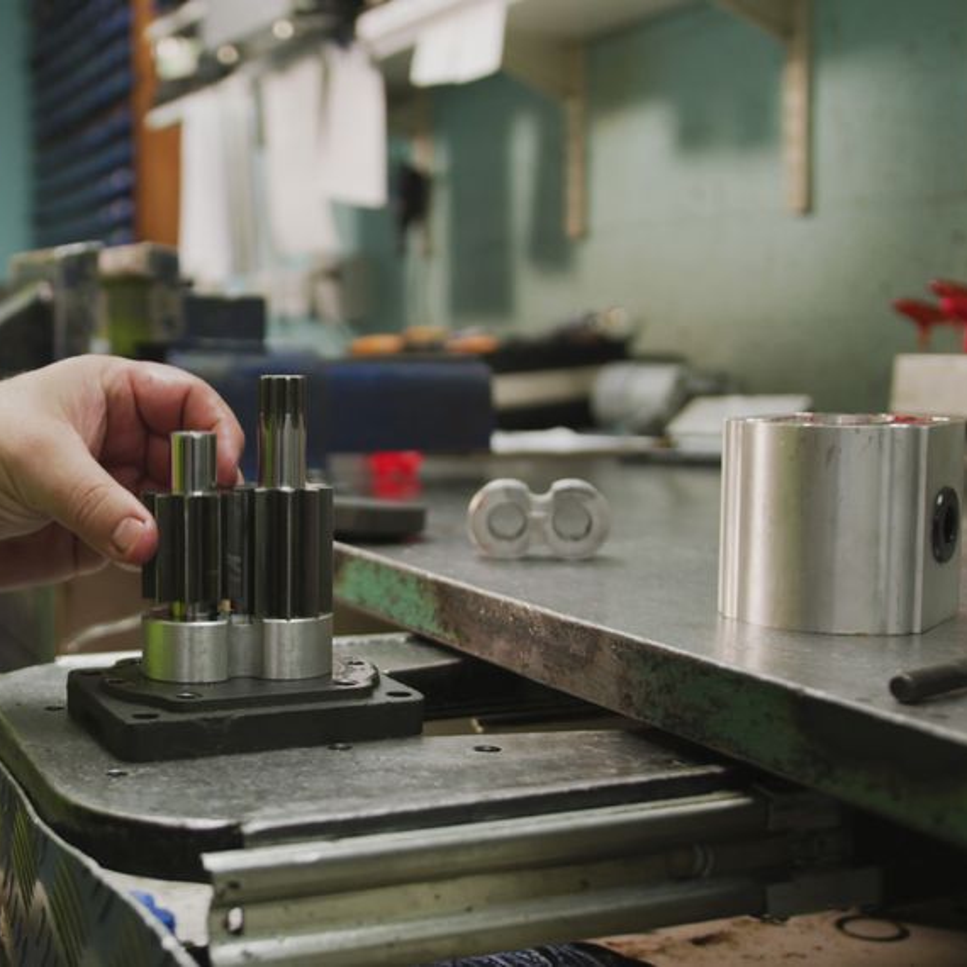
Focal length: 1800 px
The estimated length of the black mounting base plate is 148 millimeters.
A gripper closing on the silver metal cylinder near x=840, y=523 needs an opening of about 106 millimeters.
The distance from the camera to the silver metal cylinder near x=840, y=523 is 795 millimeters.
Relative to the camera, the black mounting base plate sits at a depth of 755 millimeters.
